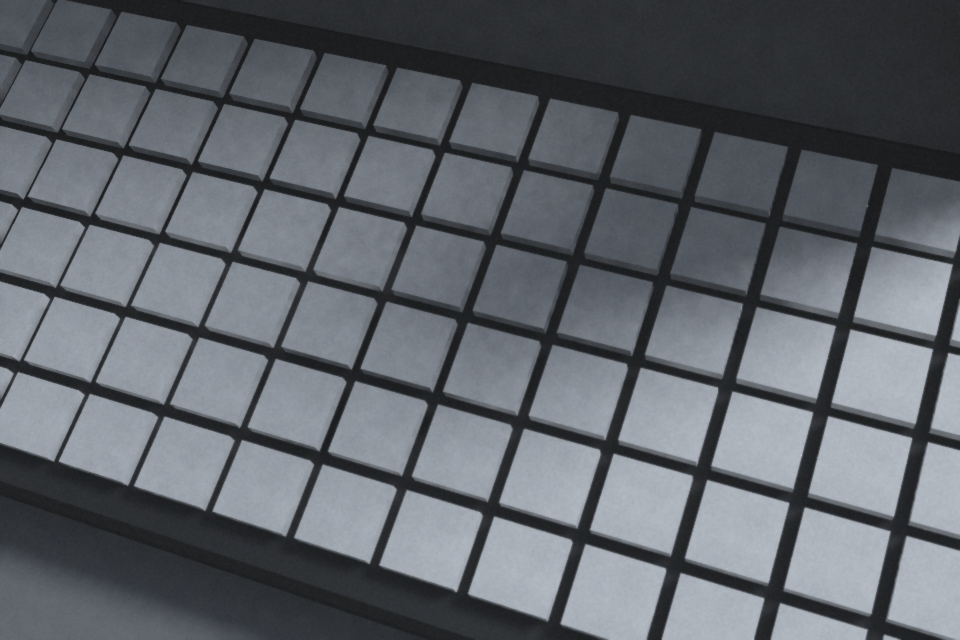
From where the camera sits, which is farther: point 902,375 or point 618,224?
point 618,224

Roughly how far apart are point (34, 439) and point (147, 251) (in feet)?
0.161

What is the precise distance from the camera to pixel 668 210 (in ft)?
0.883

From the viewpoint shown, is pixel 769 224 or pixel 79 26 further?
pixel 79 26

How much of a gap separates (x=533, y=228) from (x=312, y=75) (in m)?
0.071

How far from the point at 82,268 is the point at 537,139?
108 millimetres

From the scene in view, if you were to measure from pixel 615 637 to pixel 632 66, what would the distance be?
139 millimetres

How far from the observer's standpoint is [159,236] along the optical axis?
0.959ft

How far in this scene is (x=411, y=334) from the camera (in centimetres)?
26.8

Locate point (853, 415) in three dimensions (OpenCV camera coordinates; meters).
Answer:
(0.074, 0.019, 0.248)

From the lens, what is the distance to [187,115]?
0.986 ft

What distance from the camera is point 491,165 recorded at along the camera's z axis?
0.922 feet

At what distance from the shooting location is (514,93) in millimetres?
287

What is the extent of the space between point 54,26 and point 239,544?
146 millimetres

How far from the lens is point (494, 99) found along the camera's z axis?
288 mm

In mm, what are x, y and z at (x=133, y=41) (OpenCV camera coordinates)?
(-86, -69, 312)

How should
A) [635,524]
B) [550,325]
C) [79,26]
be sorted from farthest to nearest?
1. [79,26]
2. [550,325]
3. [635,524]

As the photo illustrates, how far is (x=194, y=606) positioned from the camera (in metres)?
0.271

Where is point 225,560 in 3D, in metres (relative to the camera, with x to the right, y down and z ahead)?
(-0.053, 0.050, 0.260)

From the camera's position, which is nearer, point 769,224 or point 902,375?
point 902,375

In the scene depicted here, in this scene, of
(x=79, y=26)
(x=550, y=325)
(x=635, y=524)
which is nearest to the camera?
(x=635, y=524)

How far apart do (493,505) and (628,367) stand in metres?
0.040

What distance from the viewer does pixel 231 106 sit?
299 millimetres
